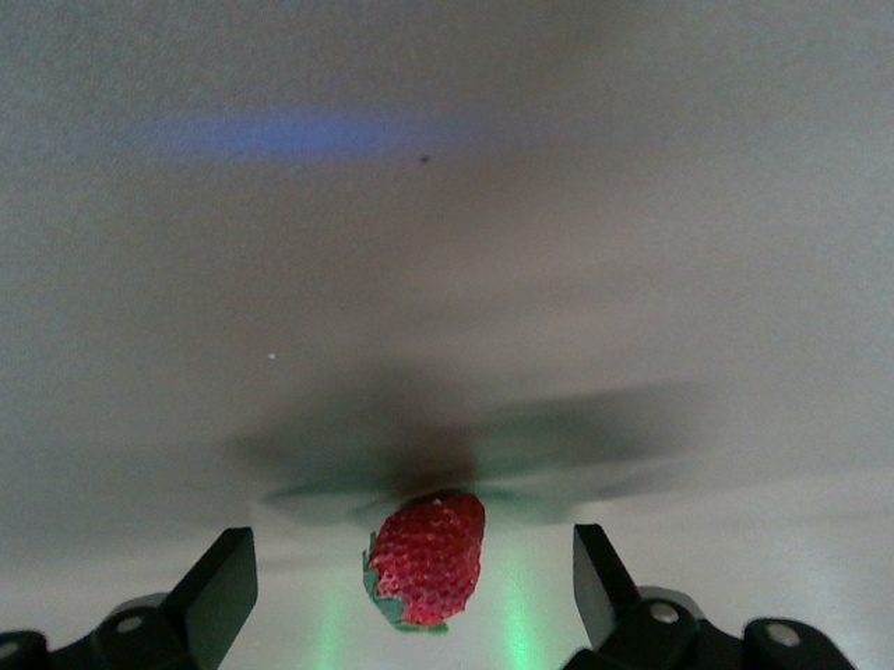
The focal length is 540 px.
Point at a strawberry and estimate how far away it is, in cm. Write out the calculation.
Pixel: (423, 559)
Edge pixels: (423, 501), (423, 630)
Span in pixels = 630 − 501 = 129 px
Real span ≈ 3.2 cm
Distance = focal length × real span ÷ span in pixels = 540 × 3.2 ÷ 129 = 13.4 cm
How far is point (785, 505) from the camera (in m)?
0.160
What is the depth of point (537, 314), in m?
0.099
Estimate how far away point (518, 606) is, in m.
0.221
